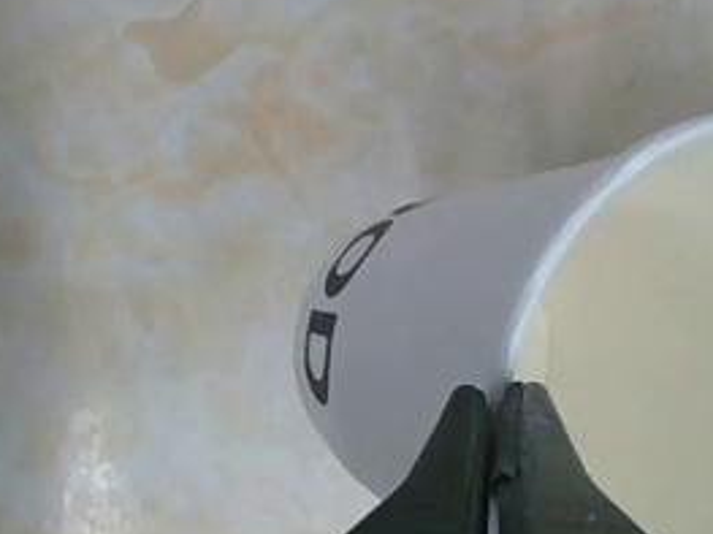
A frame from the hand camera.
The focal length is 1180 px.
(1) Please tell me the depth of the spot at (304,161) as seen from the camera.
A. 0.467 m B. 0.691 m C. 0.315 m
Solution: A
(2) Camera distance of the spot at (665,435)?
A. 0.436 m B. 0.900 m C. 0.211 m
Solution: C
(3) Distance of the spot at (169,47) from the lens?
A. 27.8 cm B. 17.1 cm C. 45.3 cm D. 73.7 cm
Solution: C
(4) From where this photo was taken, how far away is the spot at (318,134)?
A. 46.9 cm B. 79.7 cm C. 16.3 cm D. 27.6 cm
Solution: A
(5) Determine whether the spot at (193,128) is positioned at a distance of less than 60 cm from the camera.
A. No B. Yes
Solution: B
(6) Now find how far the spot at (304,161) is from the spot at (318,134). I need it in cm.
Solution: 1.2 cm
